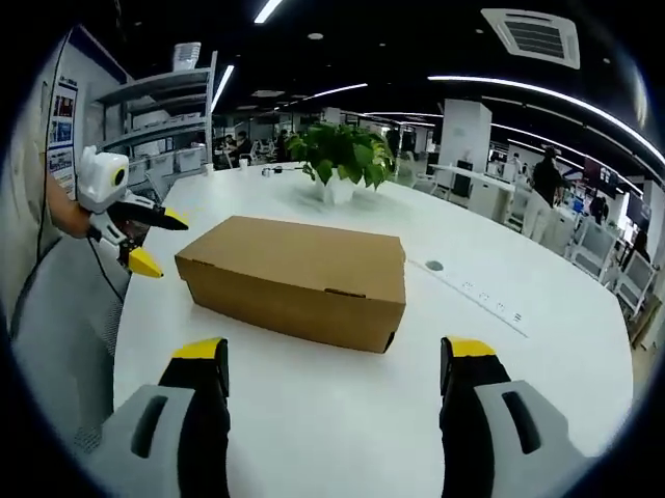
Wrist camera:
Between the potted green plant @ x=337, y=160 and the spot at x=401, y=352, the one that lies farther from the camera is the potted green plant @ x=337, y=160.
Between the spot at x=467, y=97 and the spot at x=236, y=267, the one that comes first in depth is the spot at x=236, y=267.
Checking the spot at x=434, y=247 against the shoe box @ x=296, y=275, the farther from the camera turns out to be the spot at x=434, y=247.
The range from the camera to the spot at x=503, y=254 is 48.7 centimetres.
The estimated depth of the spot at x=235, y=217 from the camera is 36.8 centimetres.
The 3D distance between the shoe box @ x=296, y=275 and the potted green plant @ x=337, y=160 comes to 51.1 centimetres.
